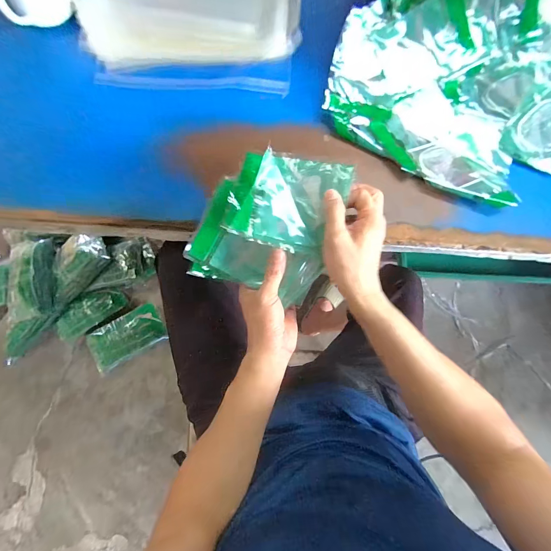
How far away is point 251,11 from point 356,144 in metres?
0.28

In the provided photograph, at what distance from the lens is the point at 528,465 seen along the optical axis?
0.915 feet

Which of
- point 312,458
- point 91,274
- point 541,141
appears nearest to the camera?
point 312,458

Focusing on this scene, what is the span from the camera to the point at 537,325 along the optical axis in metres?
1.12

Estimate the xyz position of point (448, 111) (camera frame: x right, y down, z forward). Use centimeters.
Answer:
(27.1, -25.6, 45.1)

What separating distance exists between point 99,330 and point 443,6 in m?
1.22

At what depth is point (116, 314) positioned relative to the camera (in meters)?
1.08

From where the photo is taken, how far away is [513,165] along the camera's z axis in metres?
0.45

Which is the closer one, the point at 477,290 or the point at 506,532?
the point at 506,532

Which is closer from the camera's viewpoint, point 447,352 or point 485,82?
point 485,82

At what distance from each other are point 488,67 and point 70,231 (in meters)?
0.68

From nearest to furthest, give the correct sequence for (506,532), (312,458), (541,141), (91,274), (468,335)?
(506,532), (312,458), (541,141), (91,274), (468,335)

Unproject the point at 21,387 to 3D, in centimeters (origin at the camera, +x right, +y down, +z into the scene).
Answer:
(-93.4, 41.2, 106.1)

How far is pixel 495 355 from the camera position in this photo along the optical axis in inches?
42.74

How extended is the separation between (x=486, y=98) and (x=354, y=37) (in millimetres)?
228

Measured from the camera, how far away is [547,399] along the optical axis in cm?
105.6

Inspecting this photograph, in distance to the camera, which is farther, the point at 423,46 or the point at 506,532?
the point at 423,46

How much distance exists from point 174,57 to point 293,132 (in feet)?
0.77

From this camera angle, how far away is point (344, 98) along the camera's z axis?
44.2cm

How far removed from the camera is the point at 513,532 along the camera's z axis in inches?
10.76

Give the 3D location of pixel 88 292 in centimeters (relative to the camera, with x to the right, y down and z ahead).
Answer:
(-65.3, 6.1, 100.8)

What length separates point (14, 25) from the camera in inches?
17.28

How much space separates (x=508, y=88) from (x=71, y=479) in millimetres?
1573
